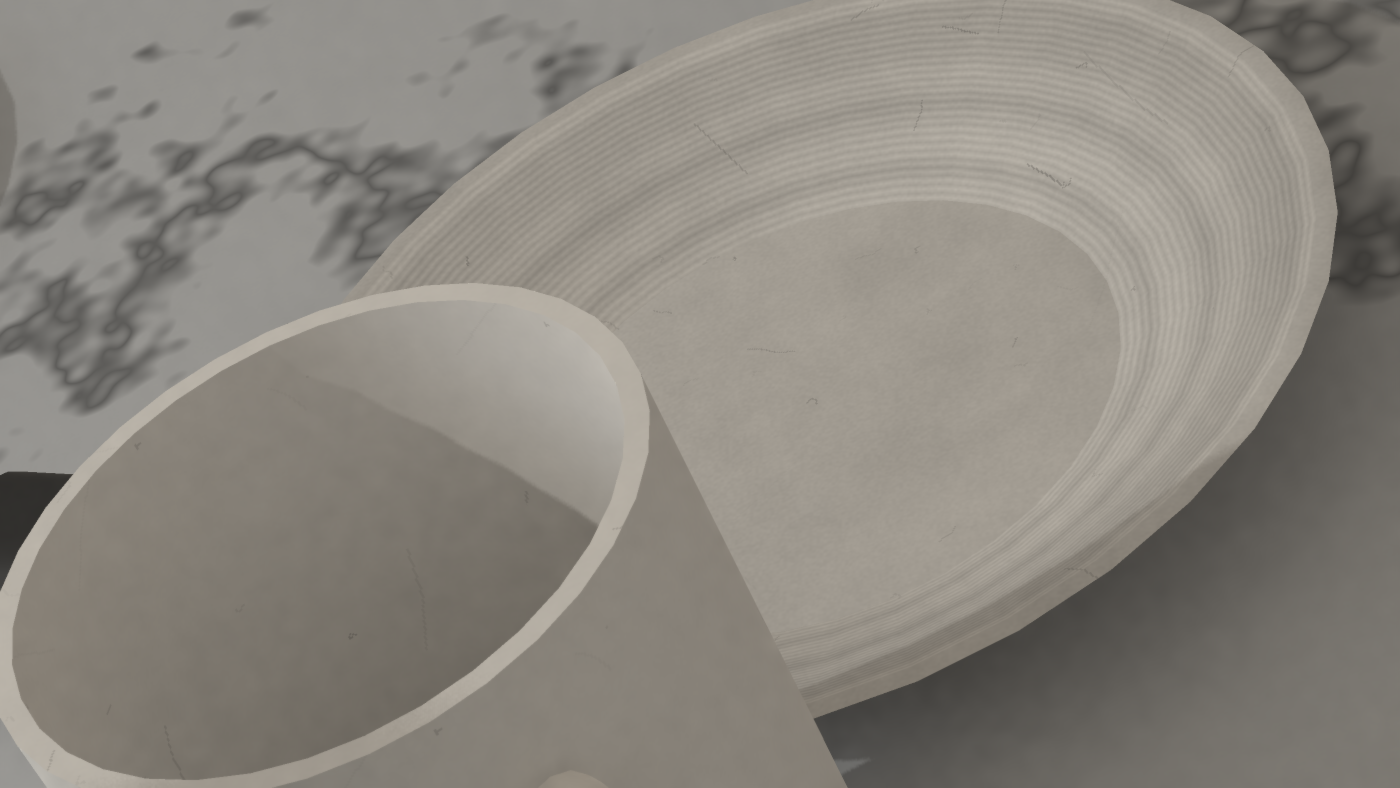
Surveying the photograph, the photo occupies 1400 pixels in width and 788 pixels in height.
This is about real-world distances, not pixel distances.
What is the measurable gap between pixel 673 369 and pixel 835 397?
1.30 inches

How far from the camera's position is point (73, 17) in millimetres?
743

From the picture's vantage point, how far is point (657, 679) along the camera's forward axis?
0.381 m

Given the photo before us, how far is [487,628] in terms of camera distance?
1.494 ft

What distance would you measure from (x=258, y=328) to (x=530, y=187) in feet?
0.209

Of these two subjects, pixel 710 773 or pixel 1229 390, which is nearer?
pixel 710 773

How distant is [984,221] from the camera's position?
1.862 ft

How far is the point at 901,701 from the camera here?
1.633 ft

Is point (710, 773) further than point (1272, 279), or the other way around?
point (1272, 279)

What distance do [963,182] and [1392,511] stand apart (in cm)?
11.2

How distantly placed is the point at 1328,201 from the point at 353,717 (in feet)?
0.536

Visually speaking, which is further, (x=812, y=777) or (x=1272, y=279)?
(x=1272, y=279)

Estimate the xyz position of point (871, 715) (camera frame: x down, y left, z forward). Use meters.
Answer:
(0.046, -0.024, 0.498)

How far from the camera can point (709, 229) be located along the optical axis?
590mm

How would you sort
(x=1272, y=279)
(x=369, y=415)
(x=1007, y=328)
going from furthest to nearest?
(x=1007, y=328) > (x=1272, y=279) > (x=369, y=415)

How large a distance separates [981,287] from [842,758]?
0.311ft

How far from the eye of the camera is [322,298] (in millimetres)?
628

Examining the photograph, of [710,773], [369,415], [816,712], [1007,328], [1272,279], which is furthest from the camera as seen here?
[1007,328]

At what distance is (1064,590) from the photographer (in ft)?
1.544

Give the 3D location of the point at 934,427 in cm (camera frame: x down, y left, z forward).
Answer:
(0.5, -3.6, 53.4)

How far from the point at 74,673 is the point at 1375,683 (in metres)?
0.173

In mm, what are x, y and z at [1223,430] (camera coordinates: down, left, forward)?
(5, -72, 484)

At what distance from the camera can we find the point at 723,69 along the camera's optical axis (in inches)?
23.66
